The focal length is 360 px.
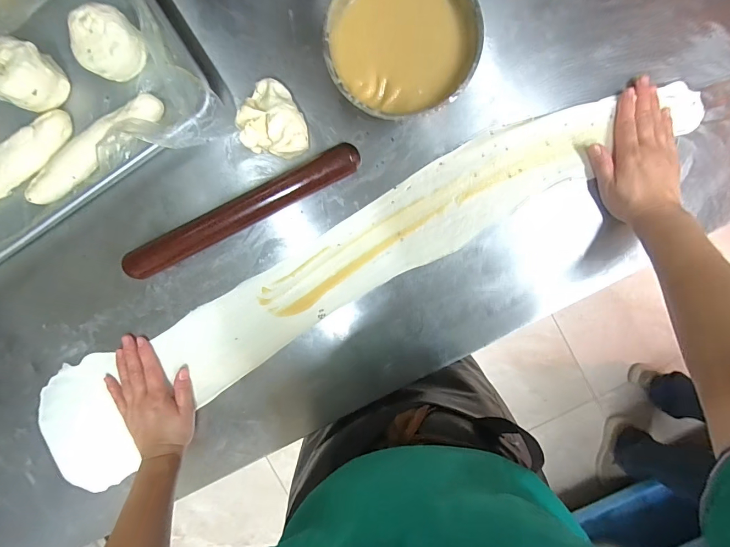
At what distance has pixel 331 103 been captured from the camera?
18.36 inches

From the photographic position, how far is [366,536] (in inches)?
8.33

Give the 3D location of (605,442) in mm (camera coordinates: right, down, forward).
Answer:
(886, 623, 1329)

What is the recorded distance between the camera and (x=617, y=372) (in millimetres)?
1331

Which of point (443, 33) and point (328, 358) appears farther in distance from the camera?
point (328, 358)

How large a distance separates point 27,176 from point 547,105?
0.683 meters

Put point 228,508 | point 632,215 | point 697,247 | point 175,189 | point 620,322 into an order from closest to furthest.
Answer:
point 697,247, point 632,215, point 175,189, point 620,322, point 228,508

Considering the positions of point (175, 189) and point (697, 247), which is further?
point (175, 189)

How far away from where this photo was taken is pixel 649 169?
421mm

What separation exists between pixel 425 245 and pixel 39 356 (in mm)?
558

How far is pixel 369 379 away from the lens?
496 mm

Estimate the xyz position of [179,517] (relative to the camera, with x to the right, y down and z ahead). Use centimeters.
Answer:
(-76.7, 101.0, 149.0)

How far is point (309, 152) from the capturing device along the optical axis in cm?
46.5

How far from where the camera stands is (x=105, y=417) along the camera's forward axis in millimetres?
521

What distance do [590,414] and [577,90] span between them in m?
1.338

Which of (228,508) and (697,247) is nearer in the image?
(697,247)

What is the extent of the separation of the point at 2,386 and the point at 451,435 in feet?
2.065

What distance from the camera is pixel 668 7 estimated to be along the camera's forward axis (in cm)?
43.9

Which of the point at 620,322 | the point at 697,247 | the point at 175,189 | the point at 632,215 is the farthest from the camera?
the point at 620,322

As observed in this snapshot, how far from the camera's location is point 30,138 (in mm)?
457

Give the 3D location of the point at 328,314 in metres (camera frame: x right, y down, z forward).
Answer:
(-0.049, 0.055, 0.482)

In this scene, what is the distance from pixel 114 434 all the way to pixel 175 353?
0.555 feet

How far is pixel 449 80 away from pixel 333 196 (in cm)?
19.0
